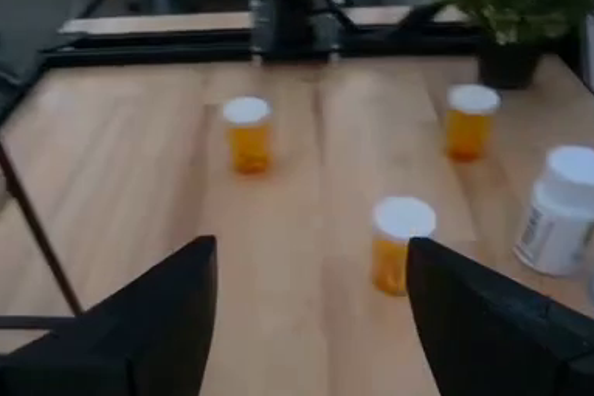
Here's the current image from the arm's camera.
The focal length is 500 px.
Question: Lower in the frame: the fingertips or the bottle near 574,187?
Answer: the fingertips

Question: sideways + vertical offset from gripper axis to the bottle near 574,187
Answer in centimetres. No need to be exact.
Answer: 20 centimetres to the right / 7 centimetres down

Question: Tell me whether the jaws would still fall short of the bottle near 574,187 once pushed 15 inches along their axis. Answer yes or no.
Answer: no

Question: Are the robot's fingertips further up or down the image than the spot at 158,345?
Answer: up

